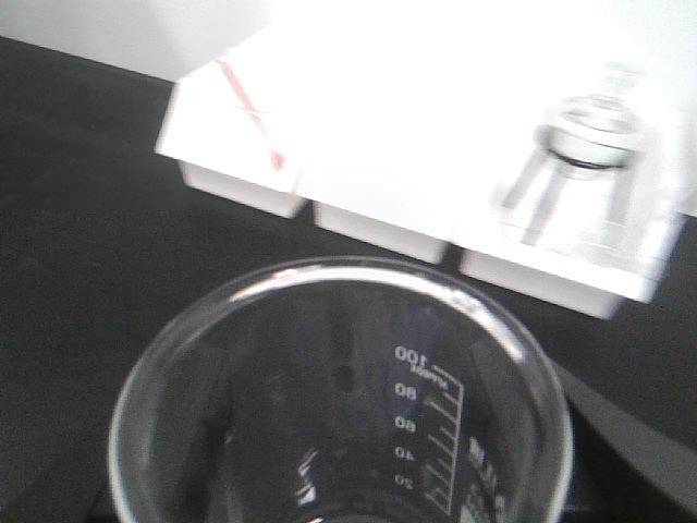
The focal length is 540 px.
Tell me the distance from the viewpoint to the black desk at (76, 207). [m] 0.553
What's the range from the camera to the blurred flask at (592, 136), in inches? 17.6
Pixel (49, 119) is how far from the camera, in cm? 67.9
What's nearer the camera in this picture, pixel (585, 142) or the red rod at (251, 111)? pixel (585, 142)
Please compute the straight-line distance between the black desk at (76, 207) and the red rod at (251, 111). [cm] 20.9
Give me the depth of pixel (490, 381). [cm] 9.5
